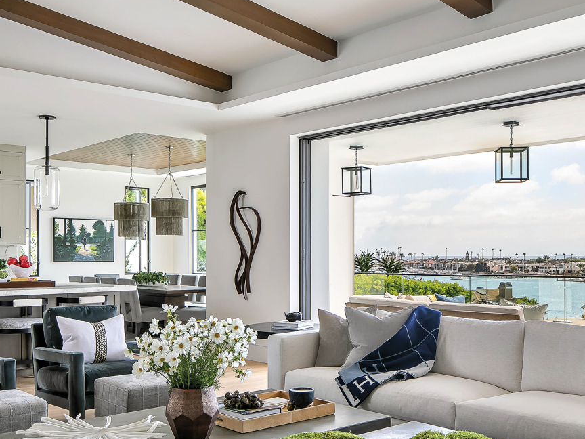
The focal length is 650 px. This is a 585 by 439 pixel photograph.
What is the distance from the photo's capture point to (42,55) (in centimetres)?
515

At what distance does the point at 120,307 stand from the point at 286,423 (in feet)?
15.2

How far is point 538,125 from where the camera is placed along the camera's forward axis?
6.89 m

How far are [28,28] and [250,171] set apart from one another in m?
2.56

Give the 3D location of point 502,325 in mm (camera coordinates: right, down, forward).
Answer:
(1209, 612, 3683)

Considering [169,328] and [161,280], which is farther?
[161,280]

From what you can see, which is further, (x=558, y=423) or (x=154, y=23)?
(x=154, y=23)

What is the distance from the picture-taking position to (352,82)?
17.0 feet

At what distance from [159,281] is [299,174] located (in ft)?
10.5

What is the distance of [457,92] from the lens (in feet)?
16.4

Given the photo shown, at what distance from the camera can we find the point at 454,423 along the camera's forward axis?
310 centimetres

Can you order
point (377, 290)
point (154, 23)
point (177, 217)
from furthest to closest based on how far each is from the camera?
point (377, 290)
point (177, 217)
point (154, 23)

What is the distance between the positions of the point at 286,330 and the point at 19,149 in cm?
550

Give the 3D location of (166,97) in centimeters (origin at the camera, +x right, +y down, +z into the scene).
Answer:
(-109, -106, 578)

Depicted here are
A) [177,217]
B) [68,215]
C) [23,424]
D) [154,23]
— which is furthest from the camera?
[68,215]

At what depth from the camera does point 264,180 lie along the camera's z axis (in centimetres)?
672

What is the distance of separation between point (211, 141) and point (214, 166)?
283 mm

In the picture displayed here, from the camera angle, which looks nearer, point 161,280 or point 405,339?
point 405,339

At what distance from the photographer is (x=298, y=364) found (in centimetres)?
417

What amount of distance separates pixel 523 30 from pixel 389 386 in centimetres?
225

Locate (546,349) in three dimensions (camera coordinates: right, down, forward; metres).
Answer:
(1.36, 0.69, 3.40)

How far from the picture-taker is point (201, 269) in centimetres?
1272

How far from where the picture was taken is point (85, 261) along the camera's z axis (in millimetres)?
12118
